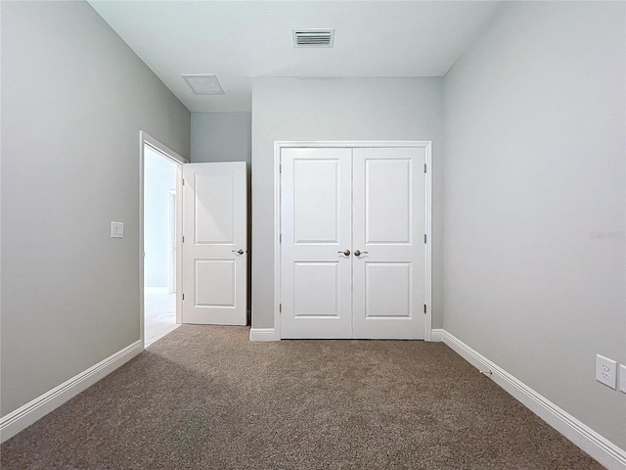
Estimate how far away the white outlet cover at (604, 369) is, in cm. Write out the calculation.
Opposite edges: (597, 354), (615, 389)
Physical size: about 18.0 cm
Size in the image = sqrt((615 - 597)^2 + (389 - 354)^2) = 39 px
Focal length: about 320 px
Distance = focal length * physical size / size in the image = 320 * 18.0 / 39 = 147.7 cm
